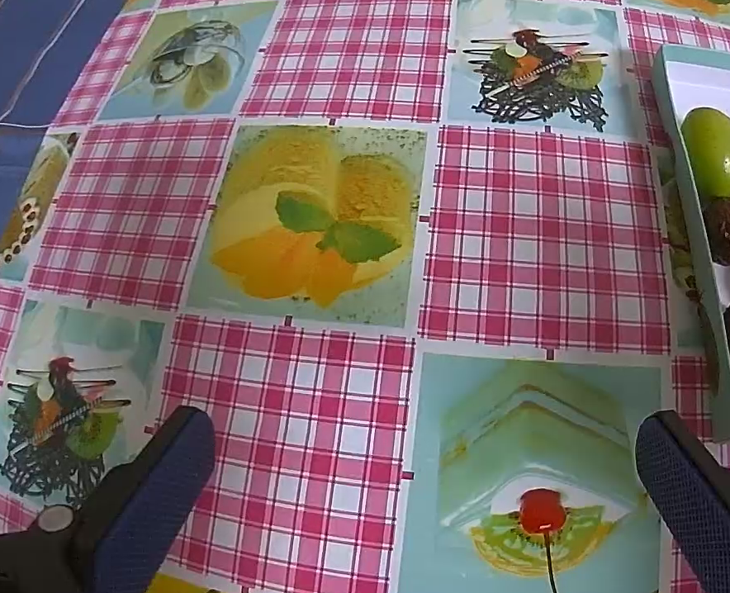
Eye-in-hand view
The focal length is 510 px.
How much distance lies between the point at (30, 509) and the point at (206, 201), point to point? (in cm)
20.3 centimetres.
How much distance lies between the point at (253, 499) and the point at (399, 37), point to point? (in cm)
28.0 centimetres.
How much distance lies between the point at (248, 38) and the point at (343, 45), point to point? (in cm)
7.2 centimetres.
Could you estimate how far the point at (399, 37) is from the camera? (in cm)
29.7 centimetres.
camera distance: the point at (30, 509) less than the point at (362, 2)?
Yes.
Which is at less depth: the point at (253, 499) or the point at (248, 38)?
The point at (253, 499).
